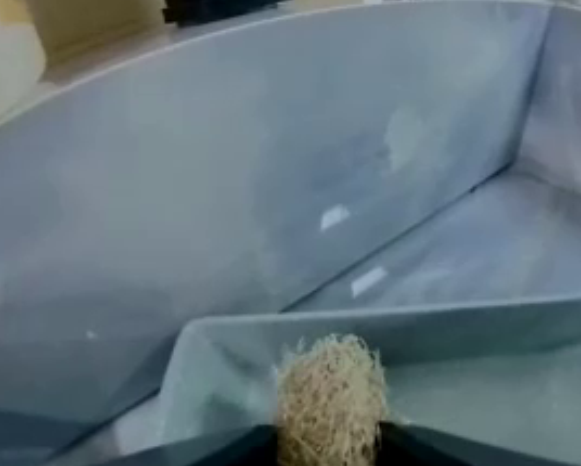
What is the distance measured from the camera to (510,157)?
0.23 metres

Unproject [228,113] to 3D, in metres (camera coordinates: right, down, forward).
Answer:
(-0.020, -0.038, 0.101)

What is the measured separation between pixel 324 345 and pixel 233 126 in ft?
0.25

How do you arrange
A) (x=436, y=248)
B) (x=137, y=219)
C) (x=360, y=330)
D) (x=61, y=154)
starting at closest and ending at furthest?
(x=61, y=154)
(x=137, y=219)
(x=360, y=330)
(x=436, y=248)

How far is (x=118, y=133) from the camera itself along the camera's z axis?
0.280 ft

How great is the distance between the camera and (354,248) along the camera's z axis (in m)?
0.18

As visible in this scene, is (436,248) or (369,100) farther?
(436,248)

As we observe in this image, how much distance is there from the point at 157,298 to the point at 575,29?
29.4 centimetres

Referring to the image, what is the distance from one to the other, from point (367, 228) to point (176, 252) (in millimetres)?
101

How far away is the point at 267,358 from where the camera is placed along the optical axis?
0.450ft

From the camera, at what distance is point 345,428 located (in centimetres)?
8.4

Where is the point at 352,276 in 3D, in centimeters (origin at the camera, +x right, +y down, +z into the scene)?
(3.6, 2.5, 18.4)

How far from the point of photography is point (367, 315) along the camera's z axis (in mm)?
120

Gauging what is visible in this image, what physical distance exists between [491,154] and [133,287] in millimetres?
241

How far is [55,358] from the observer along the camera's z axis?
10.4 cm

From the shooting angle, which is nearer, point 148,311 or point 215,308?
point 148,311

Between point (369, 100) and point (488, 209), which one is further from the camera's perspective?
point (488, 209)

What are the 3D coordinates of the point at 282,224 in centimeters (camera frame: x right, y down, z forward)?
(-0.3, -0.4, 13.8)

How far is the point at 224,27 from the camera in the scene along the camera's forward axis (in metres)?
0.10

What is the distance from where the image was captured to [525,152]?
232mm

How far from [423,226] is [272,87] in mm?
144

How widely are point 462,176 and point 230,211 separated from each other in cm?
16.5

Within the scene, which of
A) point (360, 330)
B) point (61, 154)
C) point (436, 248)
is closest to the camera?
point (61, 154)
